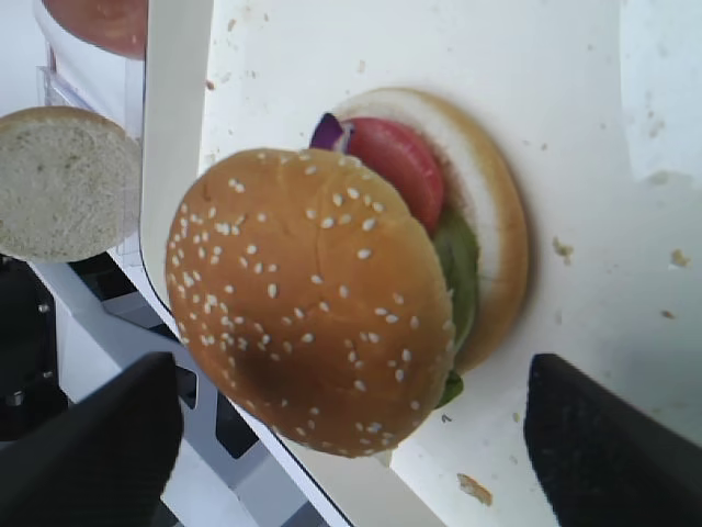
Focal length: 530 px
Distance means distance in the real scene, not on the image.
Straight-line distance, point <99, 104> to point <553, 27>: 0.28 m.
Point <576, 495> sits 0.10 m from the camera.
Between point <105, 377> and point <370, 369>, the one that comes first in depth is point <370, 369>.
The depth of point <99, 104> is 0.33 m.
